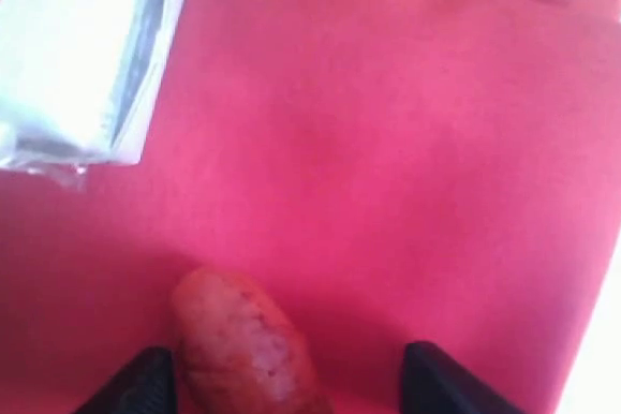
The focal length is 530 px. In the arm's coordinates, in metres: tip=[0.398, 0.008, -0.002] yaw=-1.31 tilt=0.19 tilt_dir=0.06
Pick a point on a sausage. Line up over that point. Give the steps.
Sausage: pixel (251, 376)
Spot straight below the gripper: (288, 384)
Offset right in the image: about -0.008 m
Offset up in the image: about 0.007 m
Image right, in the arm's axes = (cos(yaw), sin(yaw)) = (cos(-1.31), sin(-1.31)) = (0.258, -0.966)
Image up, in the arm's axes = (-sin(yaw), cos(yaw)) = (0.966, 0.258)
Move = offset right * image right + offset up * image up = -0.008 * (0.258, -0.966) + 0.007 * (0.966, 0.258) = (0.005, 0.010) m
Target = tip + move = (0.398, 0.008) + (0.005, 0.010) = (0.403, 0.018) m
Length of the move = sqrt(0.005^2 + 0.010^2) = 0.011 m
Lined up already (within 0.02 m)? 0.011 < 0.02, so yes
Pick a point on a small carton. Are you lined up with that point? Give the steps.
Small carton: pixel (47, 74)
Spot straight below the gripper: (288, 384)
Offset right in the image: about -0.039 m
Offset up in the image: about 0.062 m
Image right, in the arm's axes = (cos(yaw), sin(yaw)) = (cos(-1.31), sin(-1.31)) = (0.258, -0.966)
Image up, in the arm's axes = (-sin(yaw), cos(yaw)) = (0.966, 0.258)
Move = offset right * image right + offset up * image up = -0.039 * (0.258, -0.966) + 0.062 * (0.966, 0.258) = (0.050, 0.054) m
Target = tip + move = (0.398, 0.008) + (0.050, 0.054) = (0.448, 0.062) m
Length of the move = sqrt(0.050^2 + 0.054^2) = 0.074 m
Lined up (within 0.02 m)? 0.074 >= 0.02, so no
